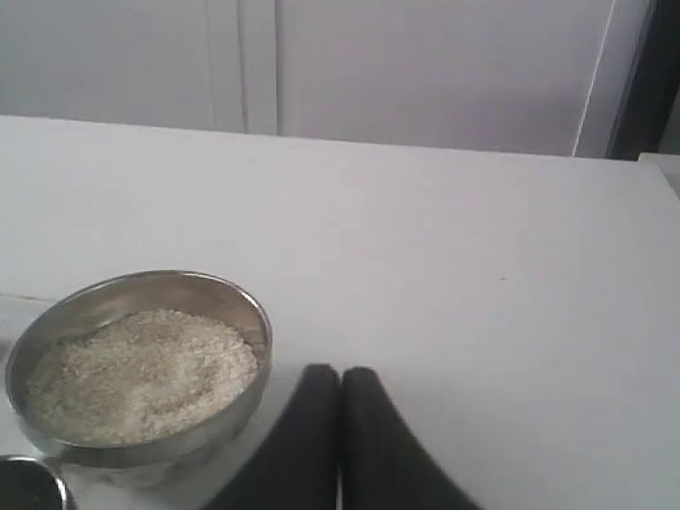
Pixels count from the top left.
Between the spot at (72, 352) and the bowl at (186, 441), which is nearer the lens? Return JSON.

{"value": "bowl at (186, 441)"}

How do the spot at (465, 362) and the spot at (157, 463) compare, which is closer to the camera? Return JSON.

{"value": "spot at (157, 463)"}

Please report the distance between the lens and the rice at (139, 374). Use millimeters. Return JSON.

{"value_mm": 360}

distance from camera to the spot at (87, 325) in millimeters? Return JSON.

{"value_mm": 377}

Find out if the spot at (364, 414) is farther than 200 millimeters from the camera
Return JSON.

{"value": false}

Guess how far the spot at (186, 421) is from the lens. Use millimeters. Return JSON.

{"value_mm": 332}

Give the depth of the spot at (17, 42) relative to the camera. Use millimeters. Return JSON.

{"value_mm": 1010}

